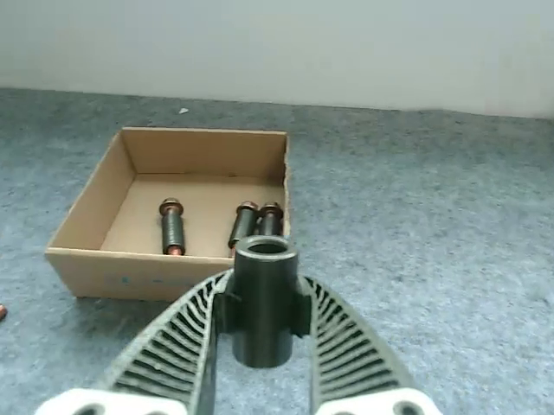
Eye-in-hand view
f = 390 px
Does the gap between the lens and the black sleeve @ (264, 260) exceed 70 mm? Yep.
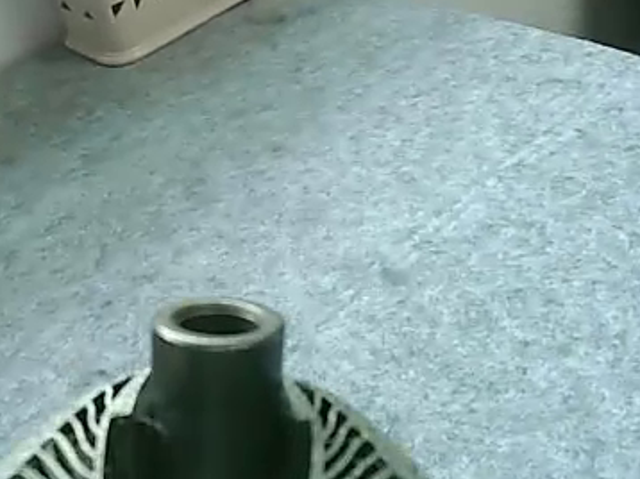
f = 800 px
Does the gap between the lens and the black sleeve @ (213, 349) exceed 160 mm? Nope.
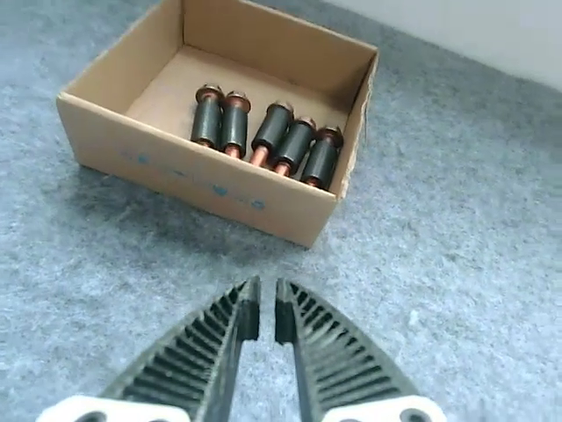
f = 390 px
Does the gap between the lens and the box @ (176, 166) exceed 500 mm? Nope.
